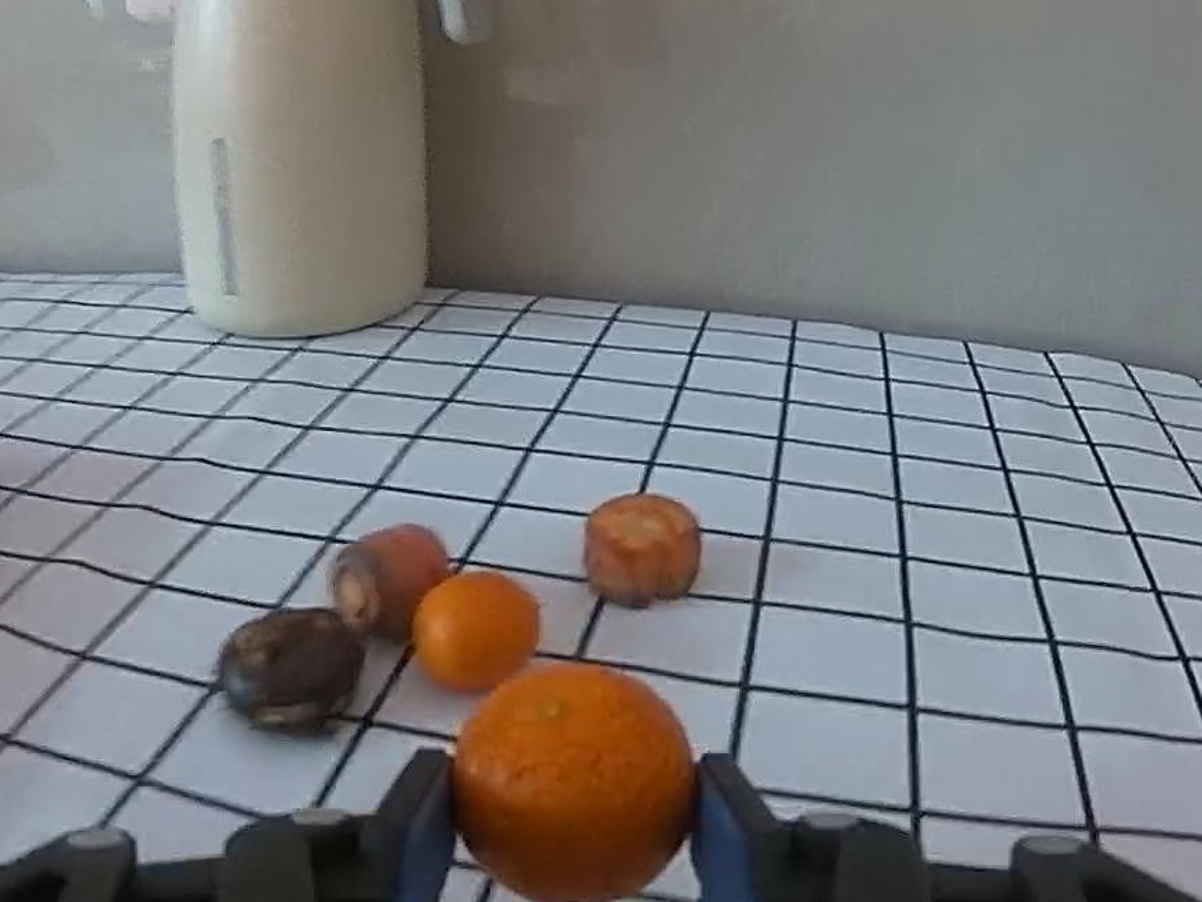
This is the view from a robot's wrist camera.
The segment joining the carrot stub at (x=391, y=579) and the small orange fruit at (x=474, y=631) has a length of 3.3 cm.
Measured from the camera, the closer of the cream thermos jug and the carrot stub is the carrot stub.
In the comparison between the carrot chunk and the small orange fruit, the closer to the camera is the small orange fruit.
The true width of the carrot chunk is 3.6 cm.
